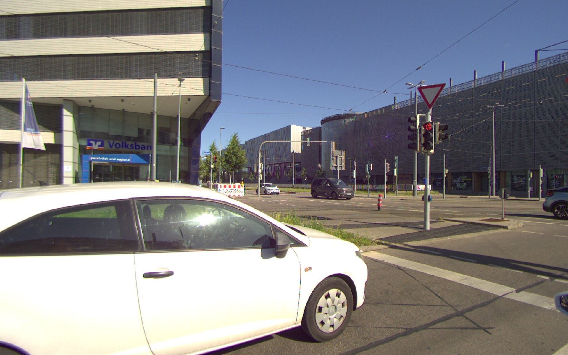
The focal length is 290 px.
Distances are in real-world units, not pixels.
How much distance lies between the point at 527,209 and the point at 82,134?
39.1 m

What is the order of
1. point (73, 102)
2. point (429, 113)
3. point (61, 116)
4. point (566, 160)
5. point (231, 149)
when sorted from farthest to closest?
point (566, 160), point (231, 149), point (73, 102), point (61, 116), point (429, 113)

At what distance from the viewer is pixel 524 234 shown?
8213 mm

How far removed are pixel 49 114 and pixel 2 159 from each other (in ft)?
23.2

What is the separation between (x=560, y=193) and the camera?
12492mm

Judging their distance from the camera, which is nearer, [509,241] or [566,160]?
[509,241]

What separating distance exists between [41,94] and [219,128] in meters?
19.2

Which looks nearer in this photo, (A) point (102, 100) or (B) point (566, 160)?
(A) point (102, 100)

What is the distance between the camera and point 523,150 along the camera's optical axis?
53758 millimetres

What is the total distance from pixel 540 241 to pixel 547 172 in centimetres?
5917

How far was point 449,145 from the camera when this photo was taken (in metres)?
66.5

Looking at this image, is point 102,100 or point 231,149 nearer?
point 102,100

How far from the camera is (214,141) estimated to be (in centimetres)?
4506

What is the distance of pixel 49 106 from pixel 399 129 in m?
74.0

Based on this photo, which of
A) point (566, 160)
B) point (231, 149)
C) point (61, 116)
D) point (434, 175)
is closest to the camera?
point (61, 116)

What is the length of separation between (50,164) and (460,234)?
35281 mm

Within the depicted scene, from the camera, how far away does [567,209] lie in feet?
40.4

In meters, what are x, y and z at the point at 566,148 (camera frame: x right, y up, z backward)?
(46.71, 4.91, -48.58)

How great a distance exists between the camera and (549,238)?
299 inches

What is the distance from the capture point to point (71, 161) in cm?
2723

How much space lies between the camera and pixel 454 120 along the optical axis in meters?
66.3

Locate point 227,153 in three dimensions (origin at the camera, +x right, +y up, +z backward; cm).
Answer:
(-712, 313, -3566)

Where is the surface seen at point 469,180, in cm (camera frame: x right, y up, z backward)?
(3940, -28, -6266)
